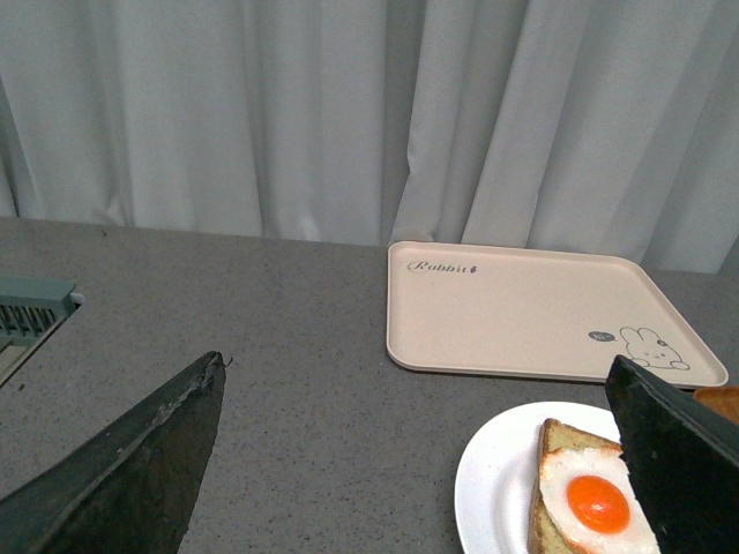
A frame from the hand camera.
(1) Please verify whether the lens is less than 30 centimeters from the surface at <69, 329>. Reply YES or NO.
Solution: NO
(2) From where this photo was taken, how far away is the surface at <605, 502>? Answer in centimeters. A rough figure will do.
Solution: 33 centimeters
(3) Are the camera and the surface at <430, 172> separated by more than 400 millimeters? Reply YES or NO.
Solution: YES
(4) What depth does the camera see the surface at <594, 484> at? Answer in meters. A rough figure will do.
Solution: 0.34 meters
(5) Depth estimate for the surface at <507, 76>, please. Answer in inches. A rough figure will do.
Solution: 22 inches
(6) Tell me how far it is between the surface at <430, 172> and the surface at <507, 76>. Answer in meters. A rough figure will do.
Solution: 0.15 meters
